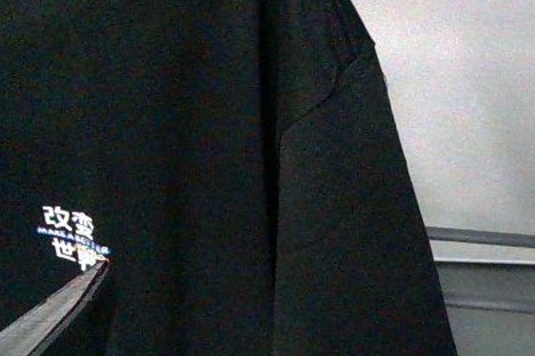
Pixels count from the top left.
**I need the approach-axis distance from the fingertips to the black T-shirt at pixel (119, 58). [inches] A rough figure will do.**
That'd be 6 inches.

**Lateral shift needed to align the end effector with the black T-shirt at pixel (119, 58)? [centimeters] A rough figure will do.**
Best guess: 8 centimeters left.

